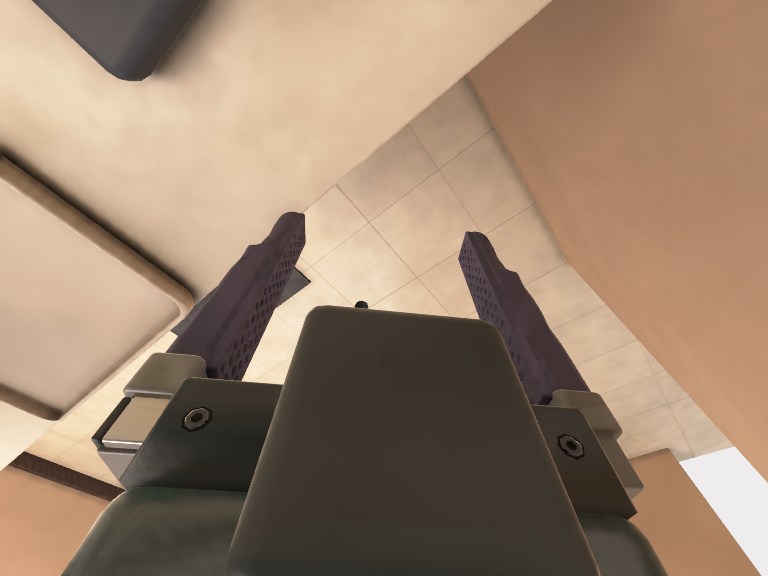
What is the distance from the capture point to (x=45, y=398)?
0.29 m

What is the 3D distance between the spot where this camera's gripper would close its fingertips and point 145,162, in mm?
135

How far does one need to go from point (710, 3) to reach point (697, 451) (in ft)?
9.20

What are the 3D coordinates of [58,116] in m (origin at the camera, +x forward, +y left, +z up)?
(0.161, 0.163, 0.086)

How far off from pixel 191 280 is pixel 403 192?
95.9cm

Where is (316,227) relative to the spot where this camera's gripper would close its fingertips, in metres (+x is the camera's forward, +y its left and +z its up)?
(1.009, 0.247, 0.195)

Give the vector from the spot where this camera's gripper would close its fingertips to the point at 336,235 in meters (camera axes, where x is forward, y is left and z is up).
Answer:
(1.026, 0.177, 0.169)

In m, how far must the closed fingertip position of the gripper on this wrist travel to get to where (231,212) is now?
0.09

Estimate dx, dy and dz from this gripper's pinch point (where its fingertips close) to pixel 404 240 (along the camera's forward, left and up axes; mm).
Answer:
(1035, -76, 151)

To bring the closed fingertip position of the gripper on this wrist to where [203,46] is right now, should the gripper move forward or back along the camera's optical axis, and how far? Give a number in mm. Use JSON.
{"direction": "back", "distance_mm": 22}

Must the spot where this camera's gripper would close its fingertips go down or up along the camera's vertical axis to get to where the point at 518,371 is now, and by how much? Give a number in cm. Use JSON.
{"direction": "down", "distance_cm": 5.1}

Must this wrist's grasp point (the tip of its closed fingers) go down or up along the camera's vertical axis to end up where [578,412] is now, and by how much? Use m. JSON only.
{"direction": "down", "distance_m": 0.052}

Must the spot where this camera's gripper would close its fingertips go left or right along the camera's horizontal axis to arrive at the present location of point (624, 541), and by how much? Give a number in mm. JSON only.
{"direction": "right", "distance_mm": 35}

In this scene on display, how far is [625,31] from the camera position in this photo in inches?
9.75

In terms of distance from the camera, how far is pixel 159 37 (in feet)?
0.42

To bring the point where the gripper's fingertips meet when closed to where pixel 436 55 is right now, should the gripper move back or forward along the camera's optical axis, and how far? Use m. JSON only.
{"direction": "back", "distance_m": 0.022}

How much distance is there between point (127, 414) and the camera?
6.4 centimetres

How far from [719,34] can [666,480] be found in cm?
258.7

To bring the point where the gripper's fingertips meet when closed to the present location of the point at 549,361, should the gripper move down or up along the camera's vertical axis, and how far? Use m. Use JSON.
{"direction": "down", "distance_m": 0.047}

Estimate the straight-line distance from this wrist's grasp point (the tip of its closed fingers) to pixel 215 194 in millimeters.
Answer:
101
